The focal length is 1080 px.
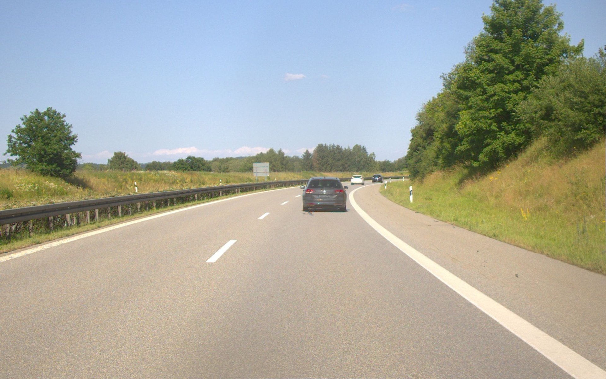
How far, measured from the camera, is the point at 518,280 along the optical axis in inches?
611

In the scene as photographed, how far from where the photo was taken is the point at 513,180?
2101 inches

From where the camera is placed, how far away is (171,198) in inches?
1855

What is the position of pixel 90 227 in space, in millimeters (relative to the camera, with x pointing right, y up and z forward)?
(-5488, -1076, 28132)

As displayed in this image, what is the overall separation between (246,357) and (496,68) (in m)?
57.9

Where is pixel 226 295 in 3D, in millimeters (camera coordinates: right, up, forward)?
(-925, -1355, 13440)

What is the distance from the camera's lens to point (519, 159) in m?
63.2

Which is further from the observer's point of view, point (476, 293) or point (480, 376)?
point (476, 293)

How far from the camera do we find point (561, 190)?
40422mm

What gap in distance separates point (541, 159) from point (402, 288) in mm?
41405

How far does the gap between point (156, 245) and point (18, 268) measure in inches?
213

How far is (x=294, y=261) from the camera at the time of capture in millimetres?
18654

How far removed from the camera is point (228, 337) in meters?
10.1

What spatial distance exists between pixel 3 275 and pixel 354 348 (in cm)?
809

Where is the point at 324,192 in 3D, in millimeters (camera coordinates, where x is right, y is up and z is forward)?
(926, -263, 41895)

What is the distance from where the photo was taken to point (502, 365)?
8749mm

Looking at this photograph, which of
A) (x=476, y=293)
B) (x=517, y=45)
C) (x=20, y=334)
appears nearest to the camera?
(x=20, y=334)

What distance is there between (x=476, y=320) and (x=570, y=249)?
29.4 feet

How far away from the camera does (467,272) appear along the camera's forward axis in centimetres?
1681

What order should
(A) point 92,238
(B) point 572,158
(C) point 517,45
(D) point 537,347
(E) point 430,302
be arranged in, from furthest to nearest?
(C) point 517,45 > (B) point 572,158 > (A) point 92,238 > (E) point 430,302 > (D) point 537,347

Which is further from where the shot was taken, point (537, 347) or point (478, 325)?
point (478, 325)

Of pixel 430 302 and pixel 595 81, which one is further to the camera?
pixel 595 81

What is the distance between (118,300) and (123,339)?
320cm
